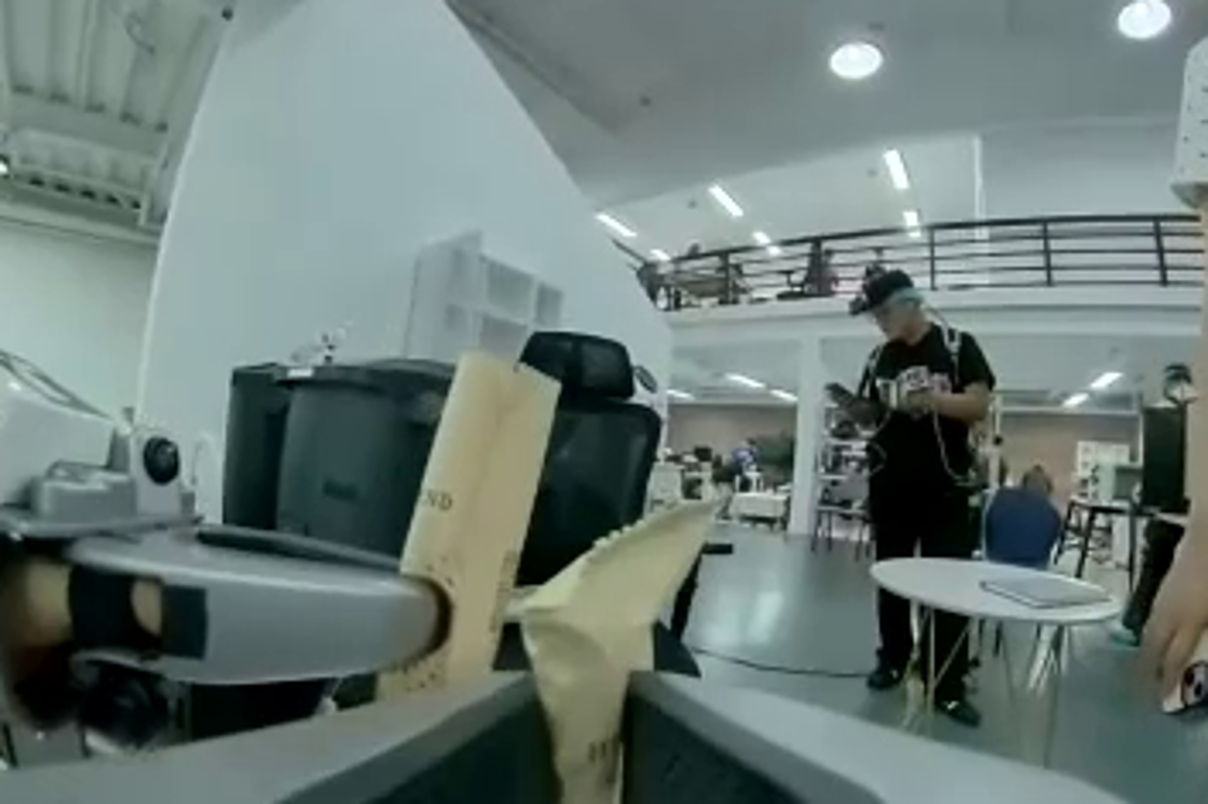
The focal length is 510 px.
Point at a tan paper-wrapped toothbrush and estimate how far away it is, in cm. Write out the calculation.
Location: (494, 425)
Edges: (411, 520), (517, 546)
Span in the image = √((517 − 411)² + (546 − 520)²) = 109 px
Physical span ≈ 3.3 cm
Depth = focal length × physical span / span in the image = 510 × 3.3 / 109 = 15.4 cm
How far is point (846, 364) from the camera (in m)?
5.41
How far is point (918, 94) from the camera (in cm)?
471.8
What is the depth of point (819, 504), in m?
5.18
